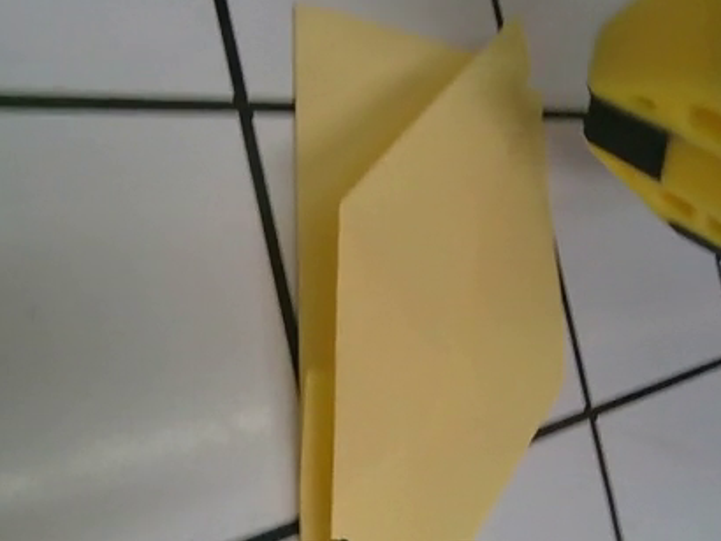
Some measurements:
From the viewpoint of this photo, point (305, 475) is 6.3 in away.
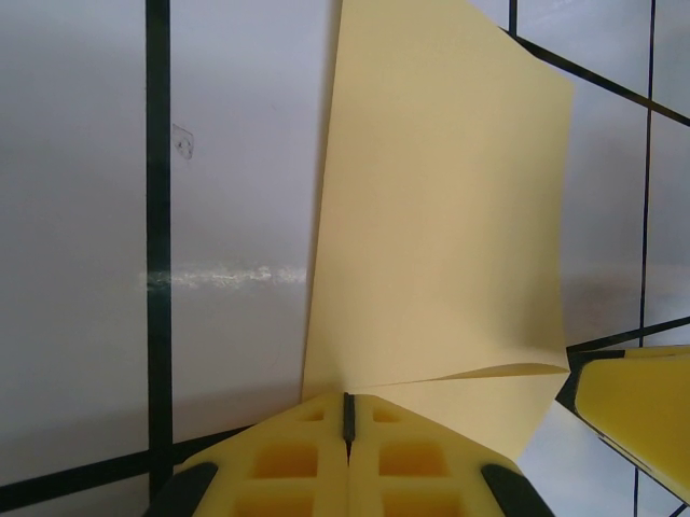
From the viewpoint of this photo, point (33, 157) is 2.5 in away.
